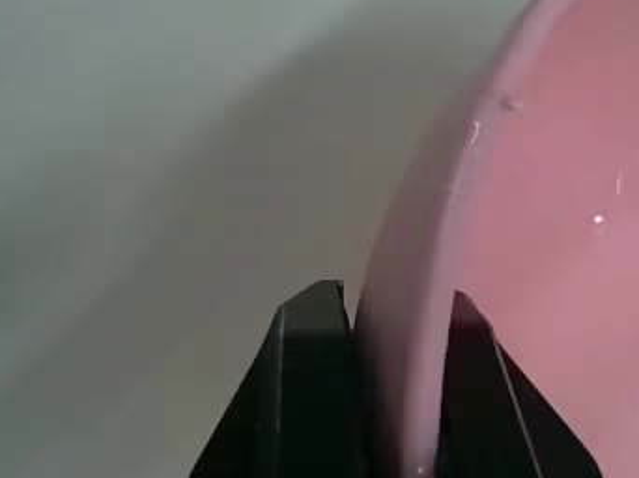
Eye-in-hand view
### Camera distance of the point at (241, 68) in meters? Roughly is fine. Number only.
0.16

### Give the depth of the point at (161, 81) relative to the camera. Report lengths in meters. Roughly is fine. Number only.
0.15

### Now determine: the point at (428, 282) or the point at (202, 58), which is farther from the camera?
point at (202, 58)

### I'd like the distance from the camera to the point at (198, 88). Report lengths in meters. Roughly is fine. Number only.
0.16

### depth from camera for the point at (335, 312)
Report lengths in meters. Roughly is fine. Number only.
0.08

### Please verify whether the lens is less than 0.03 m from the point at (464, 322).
No

